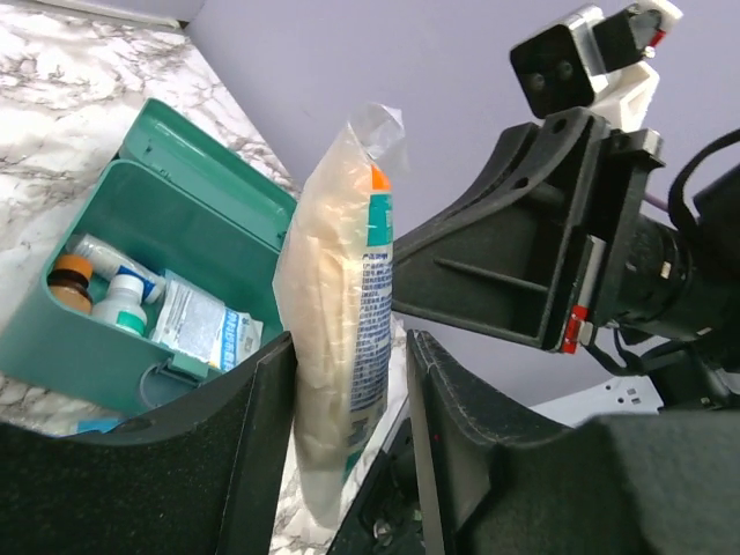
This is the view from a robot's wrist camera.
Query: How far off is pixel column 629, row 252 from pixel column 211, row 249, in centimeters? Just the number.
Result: 37
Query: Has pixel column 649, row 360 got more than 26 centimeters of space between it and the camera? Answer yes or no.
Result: Yes
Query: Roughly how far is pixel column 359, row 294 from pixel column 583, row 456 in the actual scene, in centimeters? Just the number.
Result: 9
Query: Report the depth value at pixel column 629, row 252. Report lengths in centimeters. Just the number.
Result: 20
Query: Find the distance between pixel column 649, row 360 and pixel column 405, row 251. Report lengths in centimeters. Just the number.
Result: 43
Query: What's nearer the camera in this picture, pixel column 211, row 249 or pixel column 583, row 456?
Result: pixel column 583, row 456
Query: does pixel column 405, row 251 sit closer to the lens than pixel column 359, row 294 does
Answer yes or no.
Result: No
